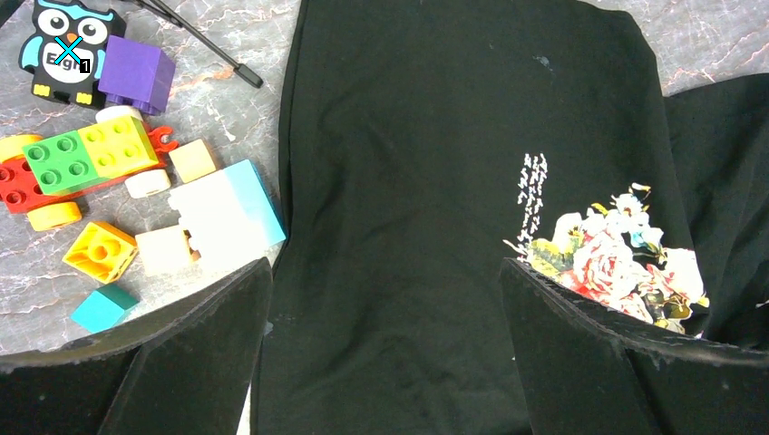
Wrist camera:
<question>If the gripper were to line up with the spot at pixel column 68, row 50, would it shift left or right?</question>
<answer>left</answer>
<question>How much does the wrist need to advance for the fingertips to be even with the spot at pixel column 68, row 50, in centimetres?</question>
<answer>17.6</answer>
